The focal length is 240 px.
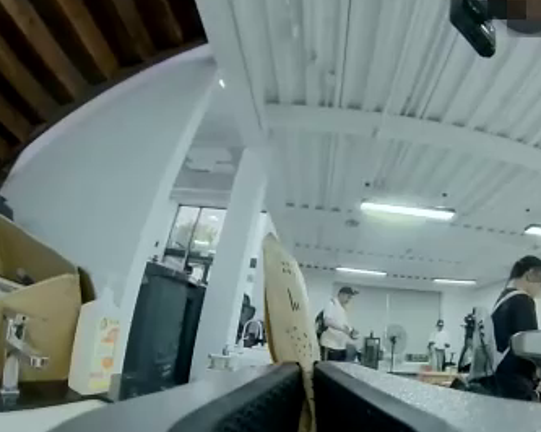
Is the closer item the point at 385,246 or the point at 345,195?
the point at 345,195

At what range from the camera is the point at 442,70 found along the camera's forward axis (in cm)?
146.6

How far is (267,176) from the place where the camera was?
241.2 cm

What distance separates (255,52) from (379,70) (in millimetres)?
942

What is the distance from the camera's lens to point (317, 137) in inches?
98.61

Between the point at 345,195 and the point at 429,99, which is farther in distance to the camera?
the point at 345,195

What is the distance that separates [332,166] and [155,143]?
2.061m

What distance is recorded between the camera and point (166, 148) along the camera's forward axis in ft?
4.457

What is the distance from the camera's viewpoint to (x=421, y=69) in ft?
4.993

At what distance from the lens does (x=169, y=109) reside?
1518mm

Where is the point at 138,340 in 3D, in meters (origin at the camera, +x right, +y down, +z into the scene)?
(-0.736, 0.656, 1.189)

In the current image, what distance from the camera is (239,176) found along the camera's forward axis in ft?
7.511

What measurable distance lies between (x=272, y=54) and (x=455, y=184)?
2.562m

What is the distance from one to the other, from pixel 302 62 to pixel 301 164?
1.349 metres

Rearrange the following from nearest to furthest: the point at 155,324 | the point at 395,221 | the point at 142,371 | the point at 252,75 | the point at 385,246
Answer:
the point at 142,371 < the point at 155,324 < the point at 252,75 < the point at 395,221 < the point at 385,246

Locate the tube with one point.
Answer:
(286, 299)

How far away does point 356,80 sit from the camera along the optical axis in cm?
179.5

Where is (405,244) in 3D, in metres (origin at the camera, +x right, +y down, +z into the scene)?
(2.539, 0.516, 4.172)
